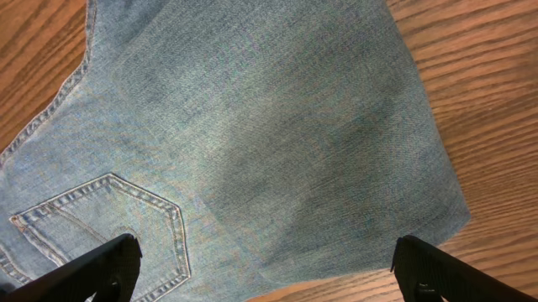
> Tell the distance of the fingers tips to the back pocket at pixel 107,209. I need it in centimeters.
about 21.3 cm
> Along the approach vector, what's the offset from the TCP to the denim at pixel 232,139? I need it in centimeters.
about 11.5 cm
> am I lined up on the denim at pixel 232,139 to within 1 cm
no
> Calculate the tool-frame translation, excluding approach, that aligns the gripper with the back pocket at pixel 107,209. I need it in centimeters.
14.7 cm to the left and 8.2 cm down
